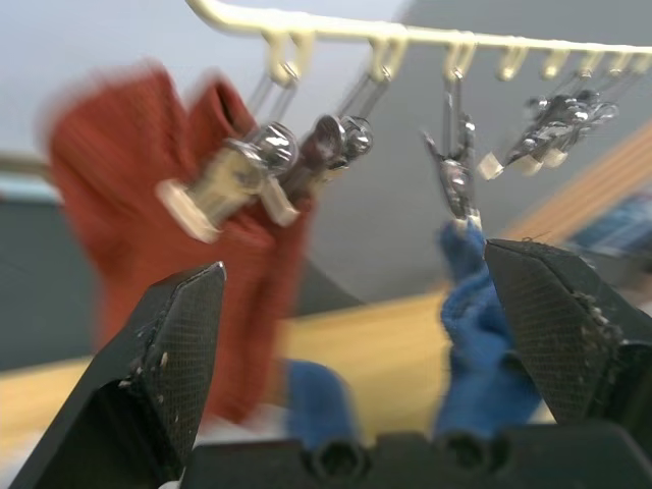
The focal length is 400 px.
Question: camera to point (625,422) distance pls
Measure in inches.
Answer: ~2.5 inches

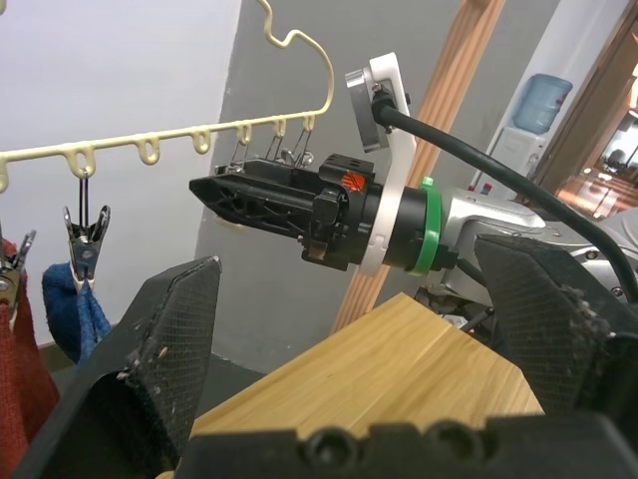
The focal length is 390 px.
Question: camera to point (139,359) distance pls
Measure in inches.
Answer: ~2.5 inches

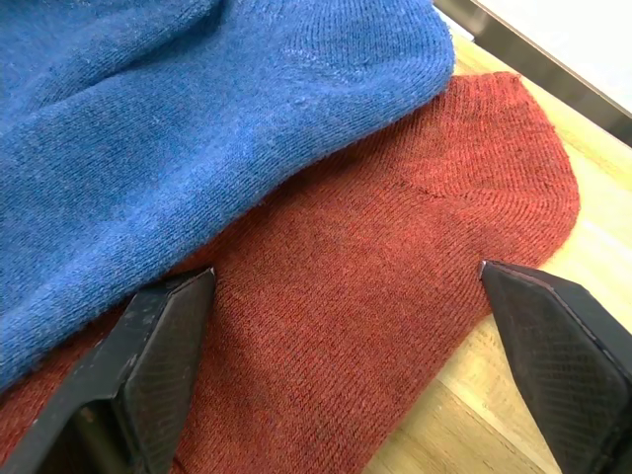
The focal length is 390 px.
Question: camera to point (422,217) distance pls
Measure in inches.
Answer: ~4.2 inches

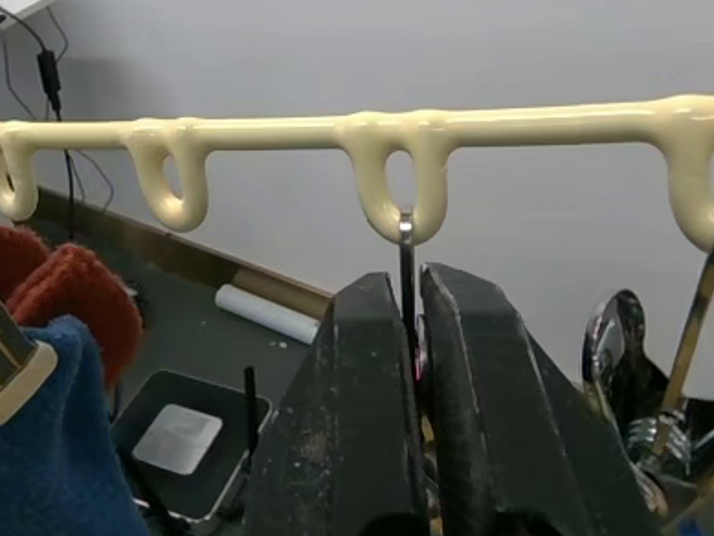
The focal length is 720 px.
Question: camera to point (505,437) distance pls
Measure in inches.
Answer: ~2.6 inches

